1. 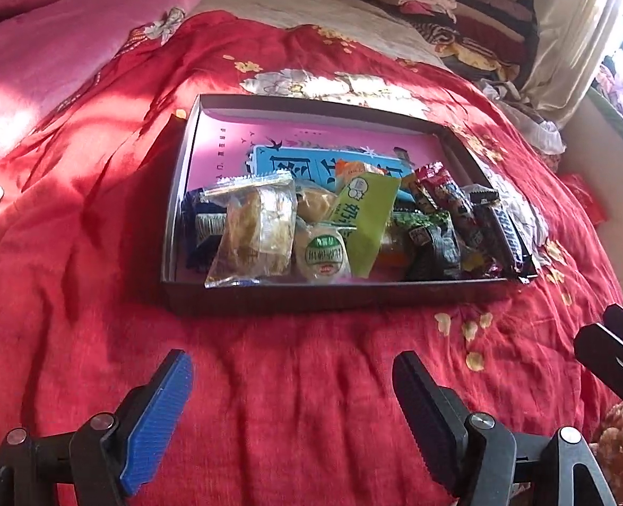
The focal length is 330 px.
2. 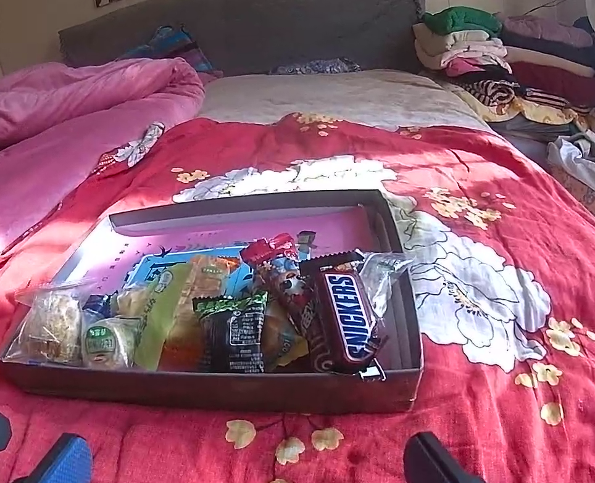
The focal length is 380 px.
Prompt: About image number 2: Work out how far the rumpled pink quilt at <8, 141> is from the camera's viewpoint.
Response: 66.3cm.

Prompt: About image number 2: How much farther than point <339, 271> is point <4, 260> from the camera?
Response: 17.7cm.

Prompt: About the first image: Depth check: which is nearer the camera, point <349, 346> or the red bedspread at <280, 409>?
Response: That's the red bedspread at <280, 409>.

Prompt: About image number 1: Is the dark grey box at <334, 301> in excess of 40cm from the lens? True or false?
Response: false

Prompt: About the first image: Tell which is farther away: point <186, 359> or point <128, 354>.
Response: Point <128, 354> lies farther out.

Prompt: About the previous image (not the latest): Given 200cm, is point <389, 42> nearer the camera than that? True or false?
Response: true

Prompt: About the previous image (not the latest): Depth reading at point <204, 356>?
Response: I'd say 18.1cm.

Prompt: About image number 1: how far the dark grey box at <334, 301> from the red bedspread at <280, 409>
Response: That's roughly 7.5cm.

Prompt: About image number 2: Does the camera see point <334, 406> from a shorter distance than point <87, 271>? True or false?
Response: true

